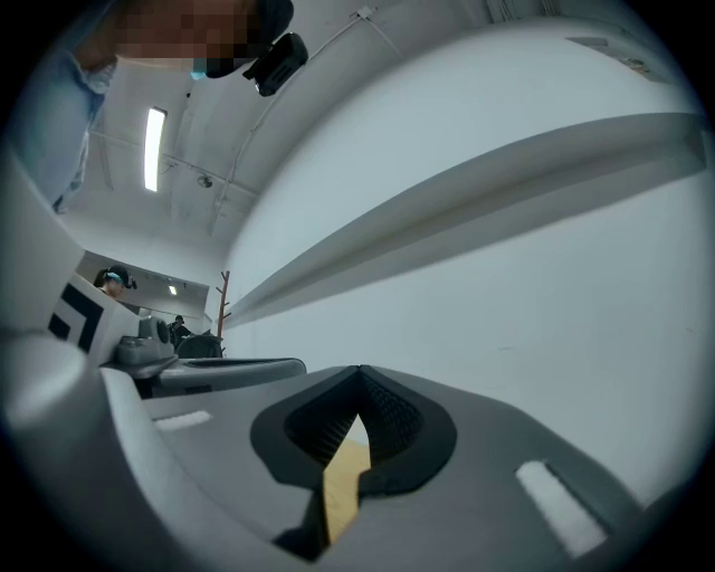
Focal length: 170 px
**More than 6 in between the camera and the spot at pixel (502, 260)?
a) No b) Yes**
b

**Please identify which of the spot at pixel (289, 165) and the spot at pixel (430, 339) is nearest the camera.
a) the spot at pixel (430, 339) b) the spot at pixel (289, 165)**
a

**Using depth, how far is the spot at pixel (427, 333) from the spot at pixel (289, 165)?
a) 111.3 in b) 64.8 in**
b

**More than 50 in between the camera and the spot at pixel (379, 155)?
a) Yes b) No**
b

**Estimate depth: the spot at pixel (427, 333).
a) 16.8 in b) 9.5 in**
a

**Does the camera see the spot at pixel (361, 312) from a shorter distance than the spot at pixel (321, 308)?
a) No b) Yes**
b

